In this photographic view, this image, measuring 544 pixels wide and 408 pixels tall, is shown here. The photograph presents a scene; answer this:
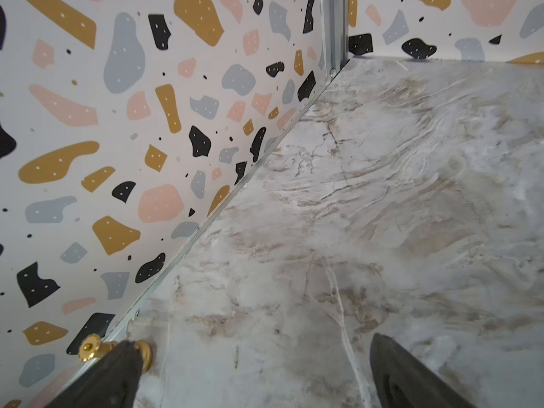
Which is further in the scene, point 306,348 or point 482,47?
point 482,47

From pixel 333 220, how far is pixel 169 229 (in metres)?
0.215

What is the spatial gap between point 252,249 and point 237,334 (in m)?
0.081

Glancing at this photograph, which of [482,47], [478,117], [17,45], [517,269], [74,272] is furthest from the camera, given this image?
[482,47]

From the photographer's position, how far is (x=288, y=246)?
0.838 ft

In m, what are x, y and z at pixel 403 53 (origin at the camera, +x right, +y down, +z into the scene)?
(0.209, -0.226, 0.412)

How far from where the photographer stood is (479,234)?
222mm

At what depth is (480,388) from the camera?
0.165 m

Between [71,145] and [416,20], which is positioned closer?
[71,145]

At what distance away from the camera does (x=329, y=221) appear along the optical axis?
0.858ft

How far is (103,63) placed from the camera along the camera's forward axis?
0.682ft

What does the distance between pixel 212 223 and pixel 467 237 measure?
0.847 feet

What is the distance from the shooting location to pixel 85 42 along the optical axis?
0.195 m

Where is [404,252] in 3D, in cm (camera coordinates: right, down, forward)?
(12.0, 4.2, 22.7)

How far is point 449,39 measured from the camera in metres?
0.369

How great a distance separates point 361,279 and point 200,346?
15.9 centimetres

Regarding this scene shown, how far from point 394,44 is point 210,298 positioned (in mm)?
453

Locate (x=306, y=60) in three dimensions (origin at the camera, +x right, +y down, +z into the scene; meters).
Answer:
(0.058, -0.229, 0.425)

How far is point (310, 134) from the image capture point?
35.0 centimetres

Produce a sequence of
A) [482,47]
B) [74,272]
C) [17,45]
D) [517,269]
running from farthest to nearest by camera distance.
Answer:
1. [482,47]
2. [74,272]
3. [517,269]
4. [17,45]

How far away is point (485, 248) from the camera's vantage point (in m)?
0.215

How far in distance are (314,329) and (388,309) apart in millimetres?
63

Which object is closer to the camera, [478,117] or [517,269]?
[517,269]
